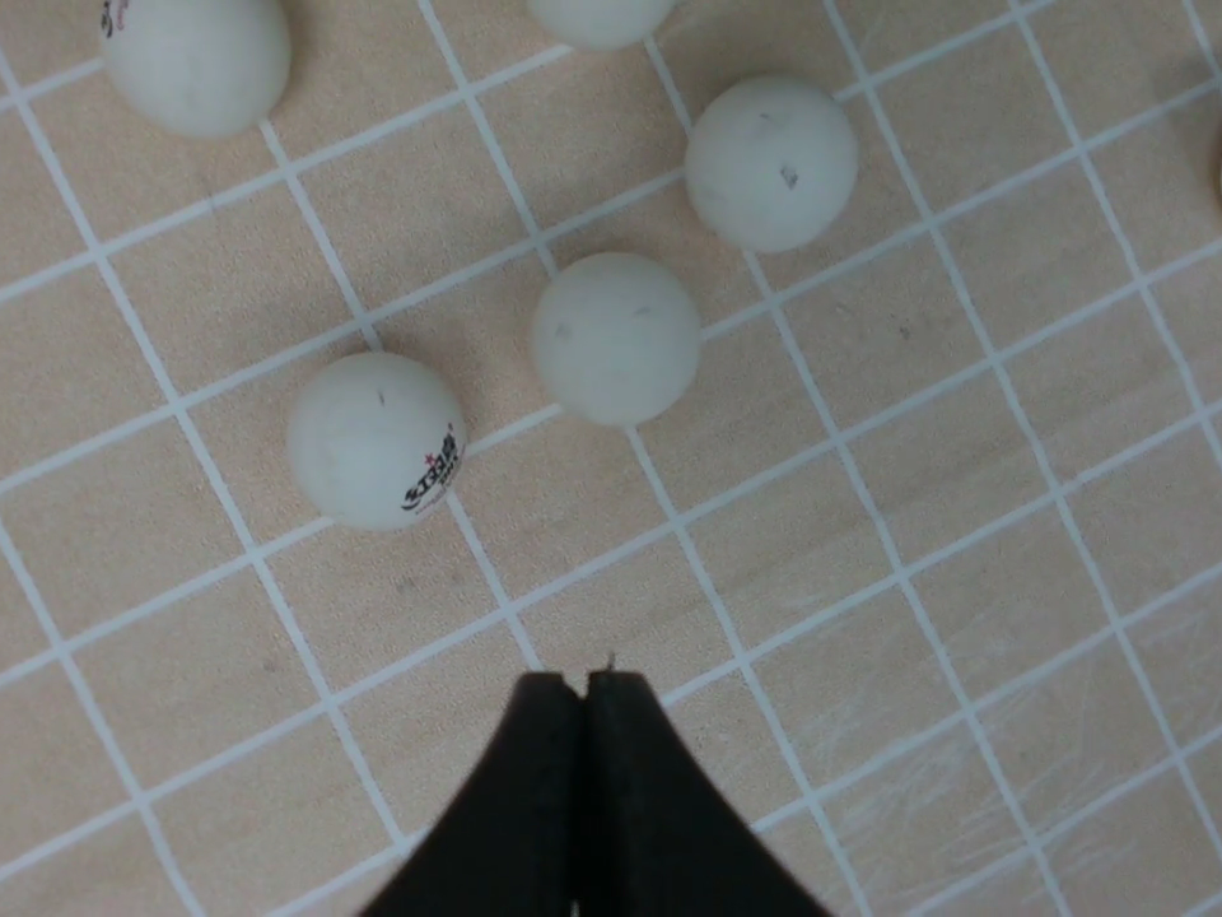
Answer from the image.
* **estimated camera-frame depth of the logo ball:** 24.0 centimetres.
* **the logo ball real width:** 3.7 centimetres.
